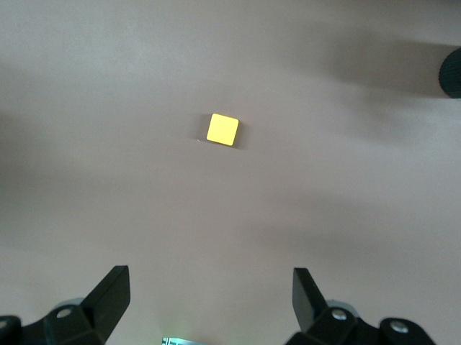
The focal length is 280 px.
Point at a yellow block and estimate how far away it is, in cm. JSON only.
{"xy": [223, 126], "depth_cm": 51.5}
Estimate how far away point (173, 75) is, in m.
0.542
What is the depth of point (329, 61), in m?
0.533
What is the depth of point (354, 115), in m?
0.555
